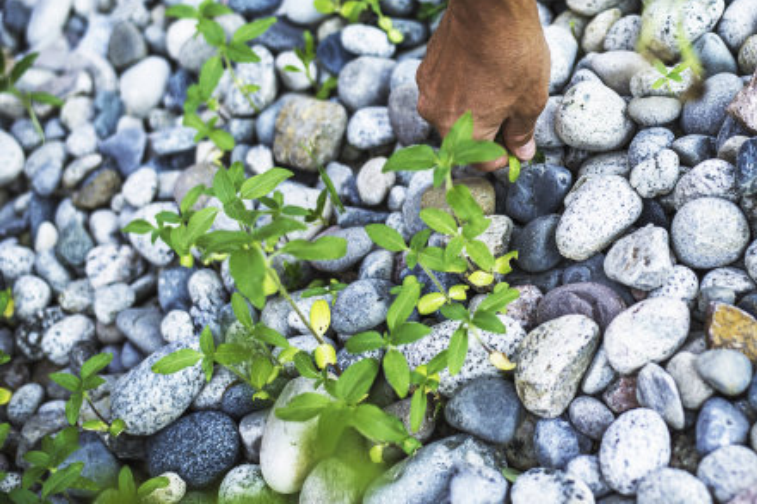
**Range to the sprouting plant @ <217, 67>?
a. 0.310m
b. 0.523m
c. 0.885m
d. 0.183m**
c

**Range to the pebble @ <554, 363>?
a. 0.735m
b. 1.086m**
a

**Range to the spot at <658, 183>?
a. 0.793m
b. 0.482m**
a

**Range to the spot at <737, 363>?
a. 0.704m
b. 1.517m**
a

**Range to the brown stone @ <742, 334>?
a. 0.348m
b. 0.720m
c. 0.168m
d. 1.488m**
b

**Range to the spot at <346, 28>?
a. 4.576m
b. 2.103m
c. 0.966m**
c

